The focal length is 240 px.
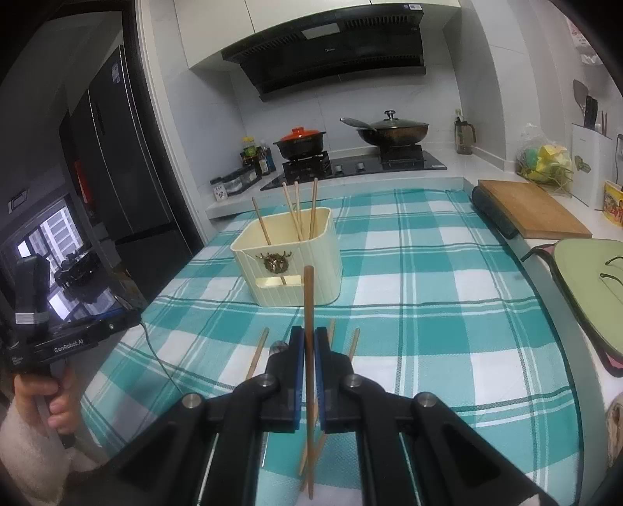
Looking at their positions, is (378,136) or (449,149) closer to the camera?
(378,136)

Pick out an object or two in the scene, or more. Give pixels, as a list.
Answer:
- cutting board [534,210]
- wooden chopstick [308,296]
- small spoon [277,346]
- green mat [592,280]

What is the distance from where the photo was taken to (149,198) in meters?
0.948

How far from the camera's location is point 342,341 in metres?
0.326

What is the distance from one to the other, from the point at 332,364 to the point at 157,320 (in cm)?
53.0

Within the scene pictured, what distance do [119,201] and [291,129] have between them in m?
1.089

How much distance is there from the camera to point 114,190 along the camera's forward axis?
0.991 m

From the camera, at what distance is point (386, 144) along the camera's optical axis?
2.724 feet

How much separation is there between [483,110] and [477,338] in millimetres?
983

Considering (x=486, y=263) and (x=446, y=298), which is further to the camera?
(x=486, y=263)

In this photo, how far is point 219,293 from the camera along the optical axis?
503mm

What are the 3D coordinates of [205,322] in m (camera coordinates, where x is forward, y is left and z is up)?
(0.427, 0.198, -0.104)

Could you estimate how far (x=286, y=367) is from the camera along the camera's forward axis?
3.32 inches

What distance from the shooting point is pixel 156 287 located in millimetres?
1386

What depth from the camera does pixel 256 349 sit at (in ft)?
1.137

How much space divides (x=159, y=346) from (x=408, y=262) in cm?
51.9

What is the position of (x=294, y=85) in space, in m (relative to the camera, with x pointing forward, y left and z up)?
(0.957, 0.067, 0.941)

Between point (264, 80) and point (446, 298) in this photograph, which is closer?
point (446, 298)
